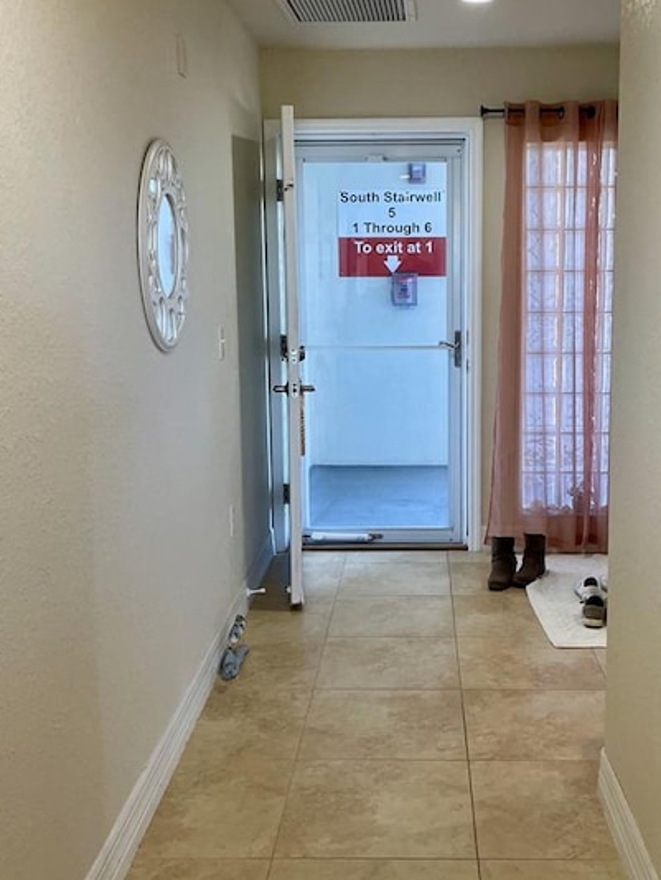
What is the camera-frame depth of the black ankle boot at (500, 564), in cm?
421.5
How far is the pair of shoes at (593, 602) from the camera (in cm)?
372.2
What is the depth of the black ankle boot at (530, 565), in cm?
424.6
